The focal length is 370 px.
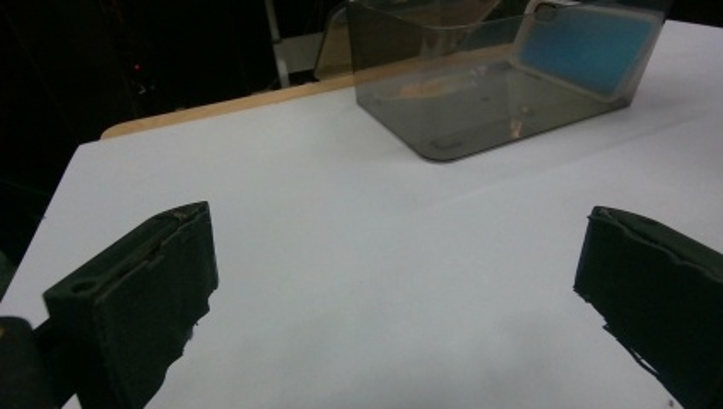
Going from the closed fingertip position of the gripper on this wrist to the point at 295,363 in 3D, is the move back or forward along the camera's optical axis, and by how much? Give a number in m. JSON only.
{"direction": "forward", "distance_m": 0.053}

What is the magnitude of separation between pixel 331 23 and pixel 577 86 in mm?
242

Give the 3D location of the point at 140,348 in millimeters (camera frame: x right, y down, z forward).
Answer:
(-39, 25, 65)

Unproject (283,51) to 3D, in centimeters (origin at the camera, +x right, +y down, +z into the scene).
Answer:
(-34.1, -67.2, 162.1)

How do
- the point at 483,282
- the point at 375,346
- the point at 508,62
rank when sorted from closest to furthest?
1. the point at 375,346
2. the point at 483,282
3. the point at 508,62

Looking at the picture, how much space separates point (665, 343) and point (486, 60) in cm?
22.3

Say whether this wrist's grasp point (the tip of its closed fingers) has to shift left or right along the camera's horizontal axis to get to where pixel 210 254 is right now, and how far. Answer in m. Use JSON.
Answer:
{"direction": "left", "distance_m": 0.046}

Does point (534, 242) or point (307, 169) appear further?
point (307, 169)

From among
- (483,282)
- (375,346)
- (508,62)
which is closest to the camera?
(375,346)

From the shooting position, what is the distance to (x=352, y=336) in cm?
17.5

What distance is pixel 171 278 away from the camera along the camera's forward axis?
0.240 ft

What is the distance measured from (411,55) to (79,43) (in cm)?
122.1

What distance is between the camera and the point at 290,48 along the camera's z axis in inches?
64.31

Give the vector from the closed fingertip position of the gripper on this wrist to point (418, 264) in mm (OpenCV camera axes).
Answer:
(22, 26, 94)

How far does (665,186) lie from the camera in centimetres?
24.6

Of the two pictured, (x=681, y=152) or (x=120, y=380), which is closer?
(x=120, y=380)

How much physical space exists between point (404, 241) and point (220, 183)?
0.157 meters

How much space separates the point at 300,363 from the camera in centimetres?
16.7

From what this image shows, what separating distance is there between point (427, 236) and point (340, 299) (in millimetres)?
68

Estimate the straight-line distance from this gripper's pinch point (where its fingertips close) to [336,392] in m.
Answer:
0.085

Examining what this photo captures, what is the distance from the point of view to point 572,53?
0.277 meters

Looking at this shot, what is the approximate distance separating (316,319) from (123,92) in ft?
4.256

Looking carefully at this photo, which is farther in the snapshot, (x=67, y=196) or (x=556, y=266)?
(x=67, y=196)

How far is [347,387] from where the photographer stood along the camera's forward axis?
156 mm

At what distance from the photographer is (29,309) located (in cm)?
20.4

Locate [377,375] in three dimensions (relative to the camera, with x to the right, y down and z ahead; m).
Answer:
(0.007, 0.074, 0.159)

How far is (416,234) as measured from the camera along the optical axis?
0.228m
